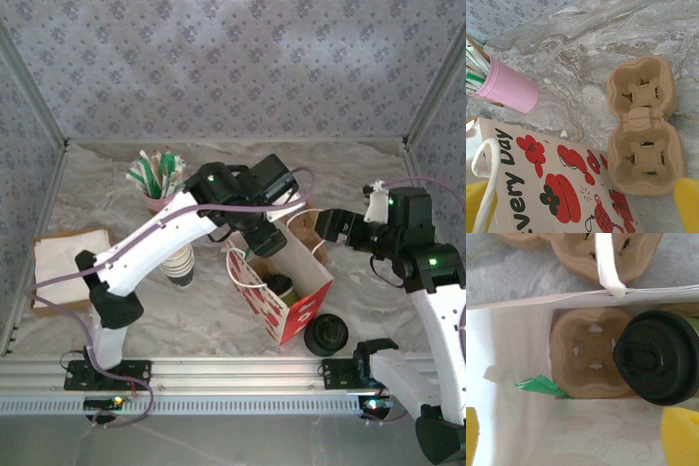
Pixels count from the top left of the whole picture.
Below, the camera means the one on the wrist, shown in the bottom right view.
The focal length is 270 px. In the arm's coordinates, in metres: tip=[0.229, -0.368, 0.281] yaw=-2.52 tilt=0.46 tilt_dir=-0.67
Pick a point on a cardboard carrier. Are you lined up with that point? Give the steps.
Cardboard carrier: pixel (582, 355)
Going straight down, the gripper lands at: (596, 348)
Offset right in the image ≈ -0.019 m
Offset up in the image ≈ -0.009 m
Image right, in the arm's axes = (cos(yaw), sin(yaw)) = (cos(-2.52), sin(-2.52)) = (-0.813, -0.582)
Image up, in the arm's axes = (-sin(yaw), cos(yaw)) = (0.582, -0.813)
Move = offset right × image right + offset up × image up = -0.019 × (-0.813, -0.582) + (-0.009) × (0.582, -0.813) = (0.010, 0.018) m
New position = tip + move = (0.229, -0.368) + (0.010, 0.018) = (0.239, -0.350) m
Length of the move = √(0.010² + 0.018²) = 0.021 m
Lined up (within 0.02 m)? 0.021 ≥ 0.02, so no
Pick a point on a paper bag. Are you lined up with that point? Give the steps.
Paper bag: pixel (508, 429)
Going straight down, the gripper lands at: (596, 348)
Offset right in the image ≈ -0.043 m
Offset up in the image ≈ -0.026 m
Image right, in the arm's axes = (cos(yaw), sin(yaw)) = (cos(-2.52), sin(-2.52)) = (-0.813, -0.582)
Image up, in the arm's axes = (-sin(yaw), cos(yaw)) = (0.582, -0.813)
Move = offset right × image right + offset up × image up = -0.043 × (-0.813, -0.582) + (-0.026) × (0.582, -0.813) = (0.020, 0.046) m
New position = tip + move = (0.229, -0.368) + (0.020, 0.046) = (0.249, -0.322) m
Length of the move = √(0.020² + 0.046²) = 0.050 m
Lined up (within 0.02 m)? 0.050 ≥ 0.02, so no
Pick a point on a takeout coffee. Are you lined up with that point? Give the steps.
Takeout coffee: pixel (663, 358)
Going straight down, the gripper lands at: (596, 348)
Offset right in the image ≈ 0.062 m
Offset up in the image ≈ 0.005 m, ignoring height (the point only appears below the landing spot because of the viewpoint)
Image right, in the arm's axes = (cos(yaw), sin(yaw)) = (cos(-2.52), sin(-2.52)) = (-0.813, -0.582)
Image up, in the arm's axes = (-sin(yaw), cos(yaw)) = (0.582, -0.813)
Move = offset right × image right + offset up × image up = 0.062 × (-0.813, -0.582) + 0.005 × (0.582, -0.813) = (-0.047, -0.040) m
New position = tip + move = (0.229, -0.368) + (-0.047, -0.040) = (0.182, -0.408) m
Length of the move = √((-0.047)² + (-0.040)²) = 0.062 m
Lined up (within 0.02 m)? 0.062 ≥ 0.02, so no
